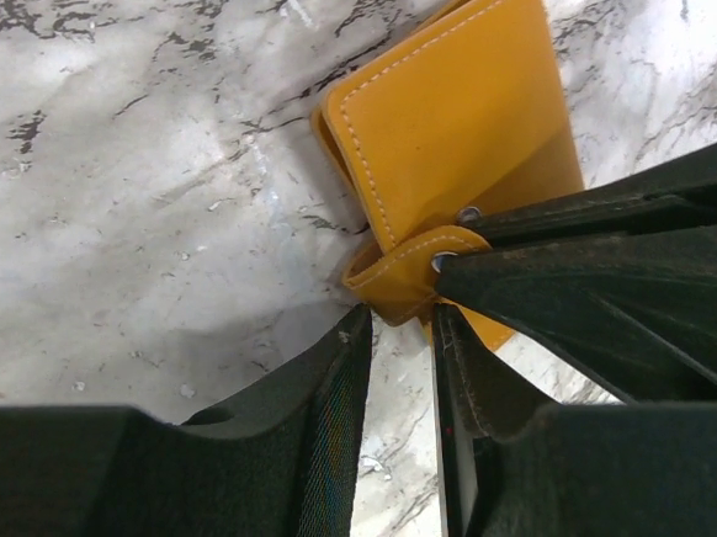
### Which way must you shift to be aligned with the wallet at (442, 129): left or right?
Right, that's it.

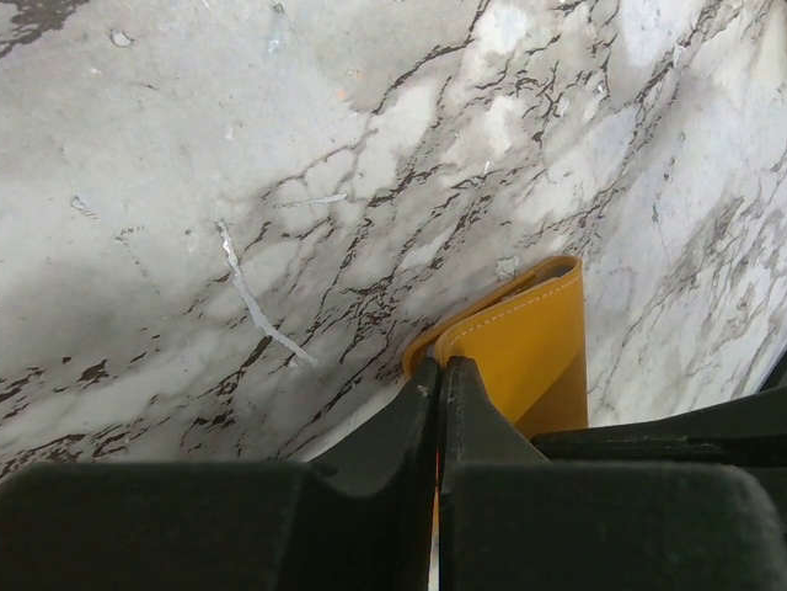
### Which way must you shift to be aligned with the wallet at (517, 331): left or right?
Right, that's it.

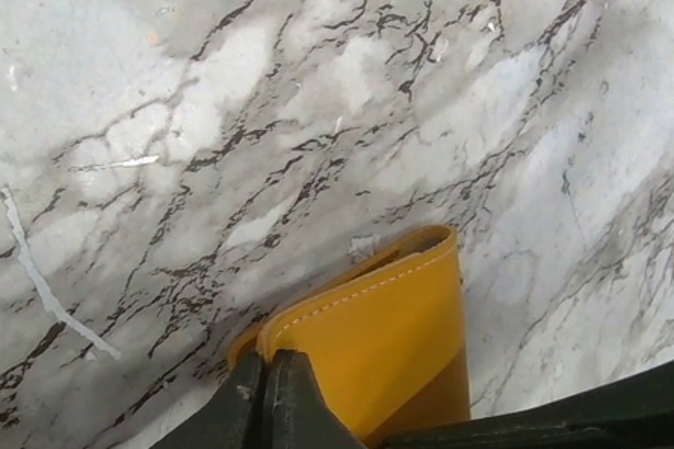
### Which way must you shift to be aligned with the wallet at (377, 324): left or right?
Right, that's it.

